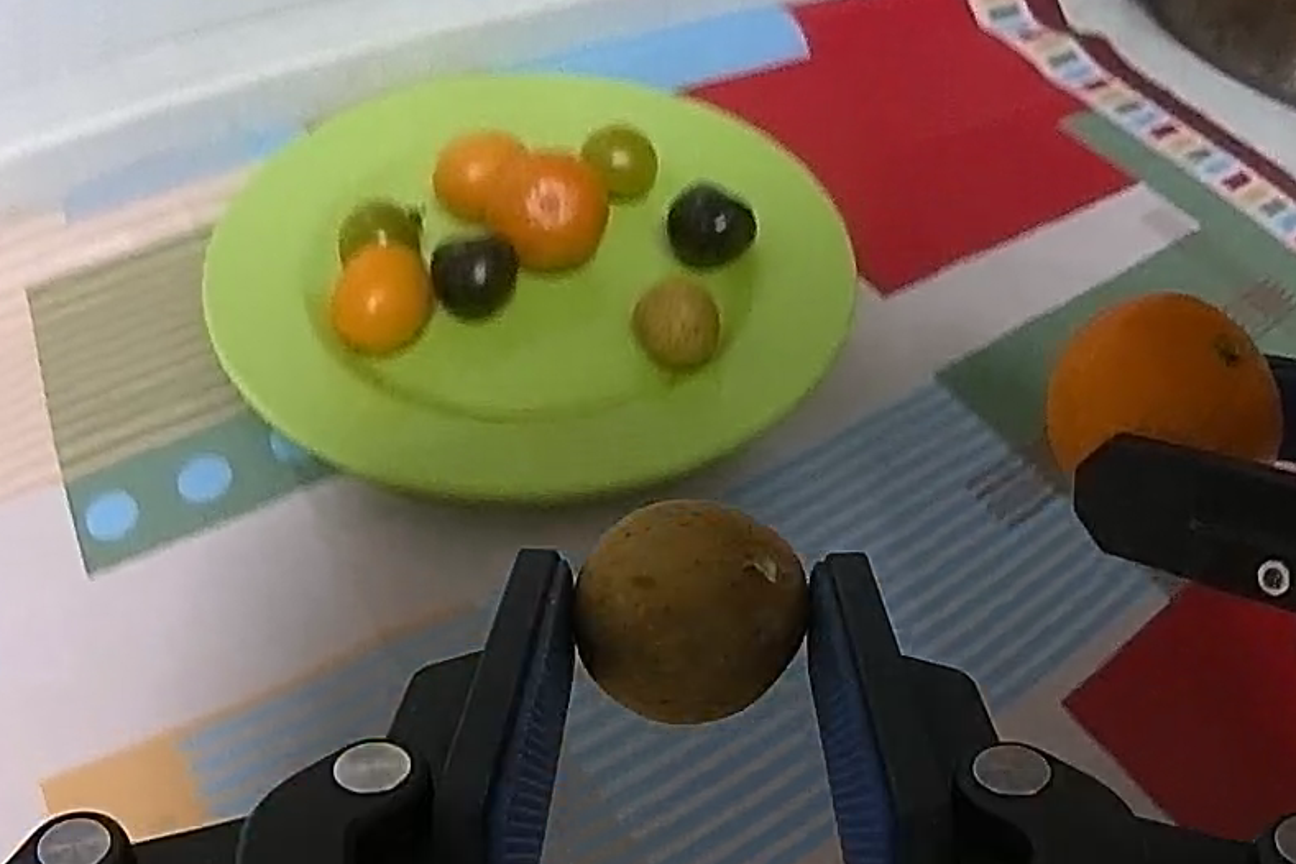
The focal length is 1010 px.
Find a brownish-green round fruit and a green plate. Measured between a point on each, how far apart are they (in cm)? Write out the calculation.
Brownish-green round fruit: at (687, 600), depth ≈ 10.5 cm
Green plate: at (541, 399), depth ≈ 30.0 cm
Difference in the image plane ≈ 4.5 cm
Depth difference = 30.0 - 10.5 = 19.5 cm
Total distance = √(difference in the image plane² + depth difference²) = √(4.5² + 19.5²) = 20.0 cm
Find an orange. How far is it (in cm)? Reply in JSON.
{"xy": [1171, 370], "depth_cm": 14.3}
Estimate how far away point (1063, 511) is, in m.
0.290
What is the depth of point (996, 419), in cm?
31.8
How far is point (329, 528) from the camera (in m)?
0.261
